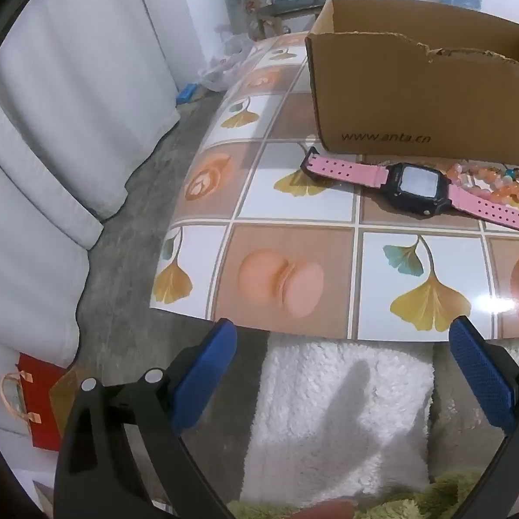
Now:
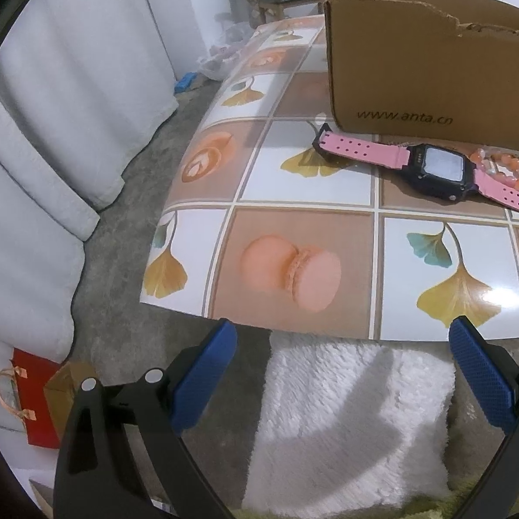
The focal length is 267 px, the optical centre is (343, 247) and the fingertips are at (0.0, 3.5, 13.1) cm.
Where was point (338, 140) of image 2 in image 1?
[324, 162]
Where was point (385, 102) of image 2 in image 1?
[366, 125]
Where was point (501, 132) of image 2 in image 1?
[480, 147]
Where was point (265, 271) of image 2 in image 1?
[259, 281]
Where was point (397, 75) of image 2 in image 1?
[376, 101]
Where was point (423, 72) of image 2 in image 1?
[399, 97]
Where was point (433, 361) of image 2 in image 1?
[409, 360]
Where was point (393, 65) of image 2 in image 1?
[371, 91]
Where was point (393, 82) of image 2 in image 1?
[373, 106]
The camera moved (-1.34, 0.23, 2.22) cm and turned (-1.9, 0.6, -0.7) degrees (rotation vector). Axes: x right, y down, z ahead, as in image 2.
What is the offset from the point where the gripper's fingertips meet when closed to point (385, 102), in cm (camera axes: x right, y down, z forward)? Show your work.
Match in image 1: (366, 125)
Lens distortion: too large to triangulate
Estimated depth ≈ 18.1 cm
Right of the camera ≈ 3.2 cm
Down from the camera ≈ -11.0 cm
Offset = (right, down, depth) - fingertips = (3.2, -11.0, 18.1) - (0.0, 3.5, 13.1) = (3.2, -14.5, 5.0) cm
Would the fingertips close on that exact spot? no
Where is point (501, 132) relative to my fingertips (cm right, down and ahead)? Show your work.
Match in image 1: (480, 147)
Lens distortion: too large to triangulate
Estimated depth ≈ 19.6 cm
Right of the camera ≈ 14.3 cm
Down from the camera ≈ -10.4 cm
Offset = (right, down, depth) - fingertips = (14.3, -10.4, 19.6) - (0.0, 3.5, 13.1) = (14.3, -13.9, 6.5) cm
Would the fingertips close on that exact spot? no
